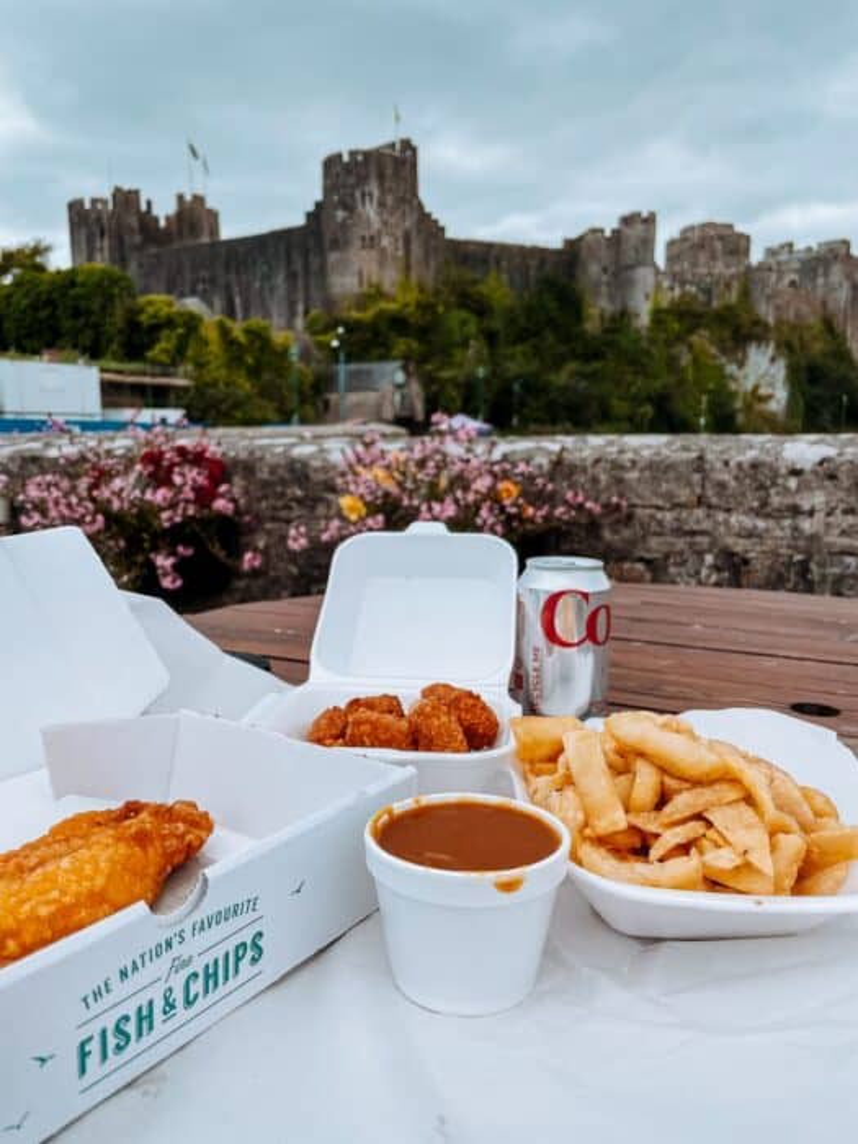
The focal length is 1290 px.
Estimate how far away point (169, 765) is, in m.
0.745
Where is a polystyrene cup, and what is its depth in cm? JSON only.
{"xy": [466, 920], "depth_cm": 57.7}
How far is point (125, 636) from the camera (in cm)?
93.2
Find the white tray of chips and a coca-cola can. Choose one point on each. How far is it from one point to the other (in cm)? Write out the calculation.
White tray of chips: at (736, 907), depth: about 59.7 cm
Coca-cola can: at (563, 636), depth: about 89.2 cm
Gap in the image plane: about 12.2 cm
Depth gap = 89.2 - 59.7 = 29.5 cm
Straight-line distance = sqrt(gap in the image plane^2 + depth gap^2) = sqrt(12.2^2 + 29.5^2) = 31.9 cm
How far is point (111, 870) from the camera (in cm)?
58.8
